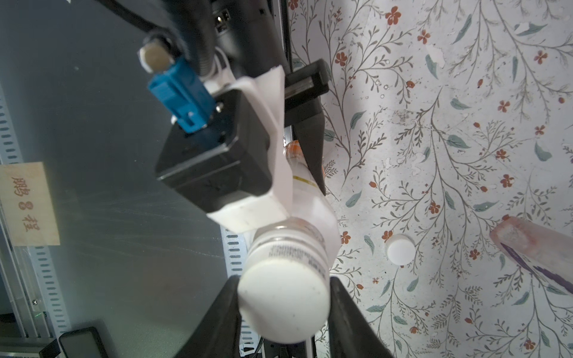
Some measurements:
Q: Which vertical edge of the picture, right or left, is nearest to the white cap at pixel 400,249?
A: right
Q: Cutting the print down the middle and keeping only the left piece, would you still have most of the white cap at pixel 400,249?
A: no
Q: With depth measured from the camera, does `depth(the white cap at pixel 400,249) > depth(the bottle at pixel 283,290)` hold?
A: yes
